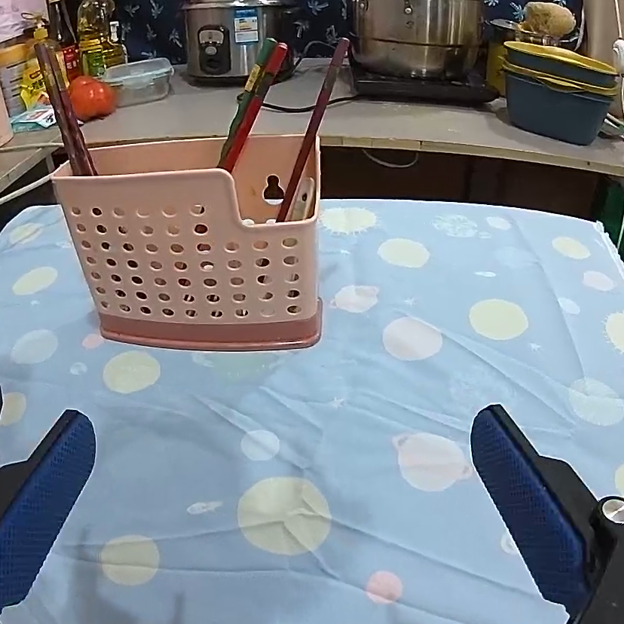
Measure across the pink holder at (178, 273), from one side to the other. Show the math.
Real size ≈ 16.0 cm
Edge pixels: (186, 140), (188, 349)
Apparent size = √((188 - 186)² + (349 - 140)²) = 209 px
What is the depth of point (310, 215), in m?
0.33
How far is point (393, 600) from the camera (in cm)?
19.7
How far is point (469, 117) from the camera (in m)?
0.75
